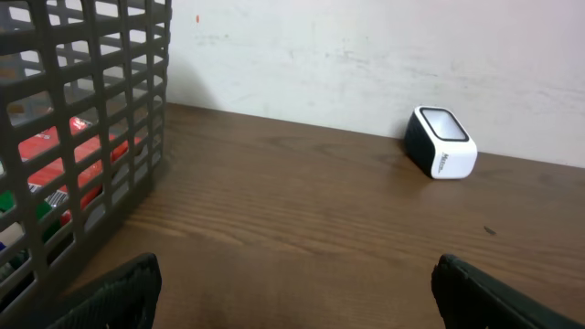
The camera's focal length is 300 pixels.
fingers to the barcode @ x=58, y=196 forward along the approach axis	105 mm
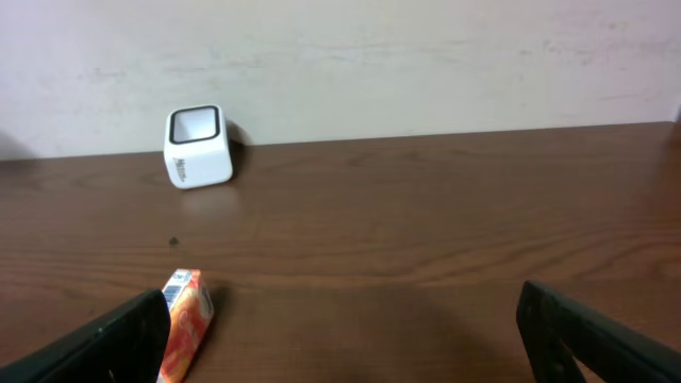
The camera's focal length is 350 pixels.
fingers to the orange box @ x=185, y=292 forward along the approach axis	129 mm
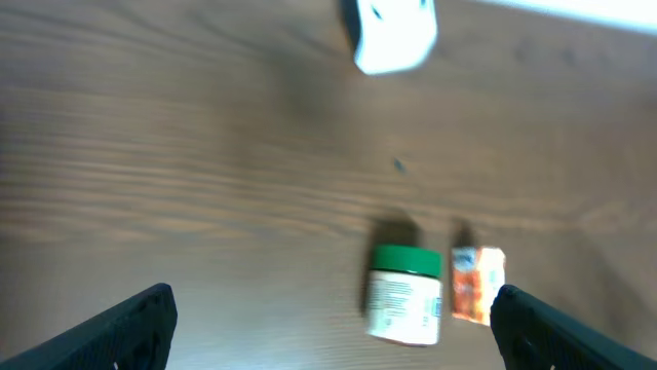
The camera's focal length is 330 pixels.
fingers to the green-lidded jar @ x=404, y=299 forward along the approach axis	147 mm
